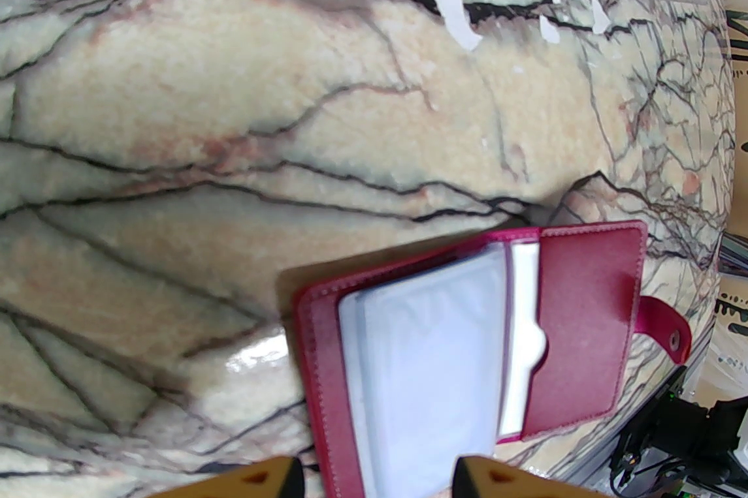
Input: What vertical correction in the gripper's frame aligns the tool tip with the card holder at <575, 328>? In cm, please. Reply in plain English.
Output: Go 2.5 centimeters down.
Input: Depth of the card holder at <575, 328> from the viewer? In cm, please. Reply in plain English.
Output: It's 17.5 centimeters away.
